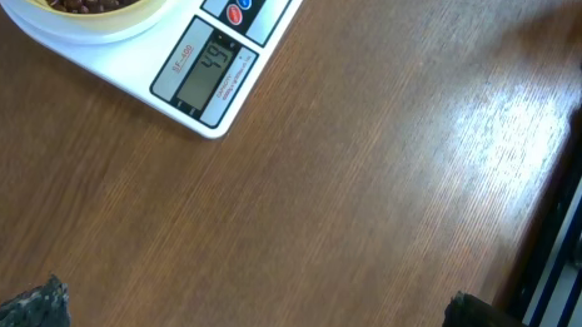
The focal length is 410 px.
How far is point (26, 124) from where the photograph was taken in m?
0.288

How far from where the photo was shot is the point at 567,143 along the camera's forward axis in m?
0.359

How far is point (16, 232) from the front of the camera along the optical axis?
0.276 metres

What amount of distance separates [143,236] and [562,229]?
0.323 meters

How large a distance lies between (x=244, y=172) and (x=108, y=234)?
0.361ft

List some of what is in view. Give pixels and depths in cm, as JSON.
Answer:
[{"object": "scale", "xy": [225, 48], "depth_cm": 30.2}]

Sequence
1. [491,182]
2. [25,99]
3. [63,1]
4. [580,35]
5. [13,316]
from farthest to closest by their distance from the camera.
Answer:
[580,35]
[491,182]
[25,99]
[63,1]
[13,316]

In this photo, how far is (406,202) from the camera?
0.328 metres

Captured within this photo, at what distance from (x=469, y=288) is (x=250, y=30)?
0.862ft

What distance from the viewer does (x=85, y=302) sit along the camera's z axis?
0.278 m

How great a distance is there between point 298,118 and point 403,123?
8.6 centimetres

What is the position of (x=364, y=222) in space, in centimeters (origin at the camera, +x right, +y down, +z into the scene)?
(5.7, 4.6, 32.0)

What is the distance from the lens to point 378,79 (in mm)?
338

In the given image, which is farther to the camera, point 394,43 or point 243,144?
point 394,43

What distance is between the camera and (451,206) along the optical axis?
1.093ft

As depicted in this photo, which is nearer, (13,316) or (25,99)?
(13,316)

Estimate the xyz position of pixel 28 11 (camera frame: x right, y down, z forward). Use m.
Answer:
(-0.158, -0.092, 0.234)

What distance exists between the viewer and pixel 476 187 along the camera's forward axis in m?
0.339
